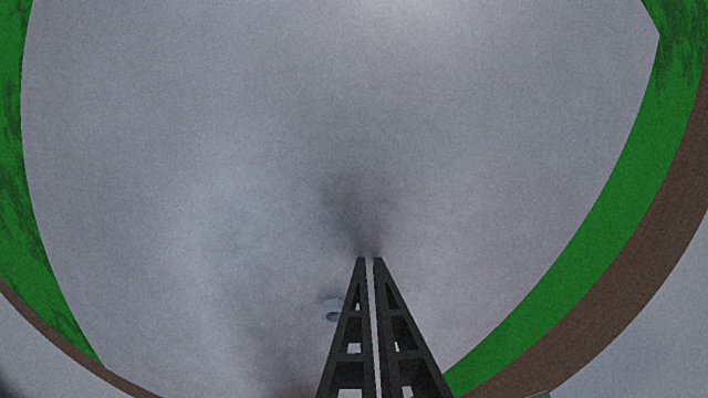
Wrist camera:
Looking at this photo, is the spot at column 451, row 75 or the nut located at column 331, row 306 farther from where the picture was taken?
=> The nut located at column 331, row 306 is the more distant one.
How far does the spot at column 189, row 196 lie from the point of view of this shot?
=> Depth: 12.2 centimeters.
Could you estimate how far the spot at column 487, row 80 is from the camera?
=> Roughly 10.4 centimeters from the viewpoint.
